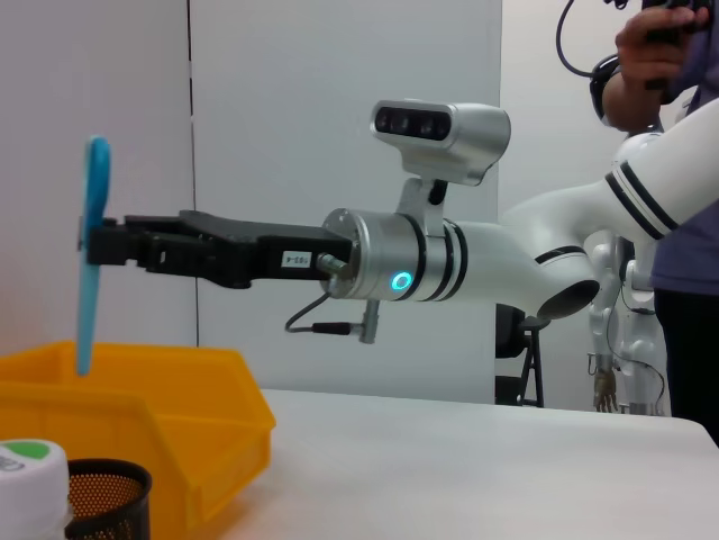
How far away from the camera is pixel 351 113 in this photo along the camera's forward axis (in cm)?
87.6

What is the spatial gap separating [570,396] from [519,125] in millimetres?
1002

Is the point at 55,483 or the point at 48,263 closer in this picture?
the point at 55,483

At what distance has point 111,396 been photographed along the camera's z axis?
0.468m

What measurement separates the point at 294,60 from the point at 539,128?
1754 millimetres

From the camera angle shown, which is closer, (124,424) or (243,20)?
(124,424)

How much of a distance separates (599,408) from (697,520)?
74.63 inches

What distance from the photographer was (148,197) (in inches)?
31.97

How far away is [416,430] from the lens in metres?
0.740

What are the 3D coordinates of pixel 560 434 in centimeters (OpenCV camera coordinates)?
(21.8, 17.0, 72.2)

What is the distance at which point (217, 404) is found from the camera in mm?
590

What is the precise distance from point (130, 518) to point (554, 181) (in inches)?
91.49

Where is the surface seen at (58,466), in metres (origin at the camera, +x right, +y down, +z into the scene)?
(-0.079, 0.052, 0.186)

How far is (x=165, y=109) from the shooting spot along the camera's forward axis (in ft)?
2.787

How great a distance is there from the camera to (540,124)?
244.8cm

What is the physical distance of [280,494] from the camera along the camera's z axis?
0.583 meters
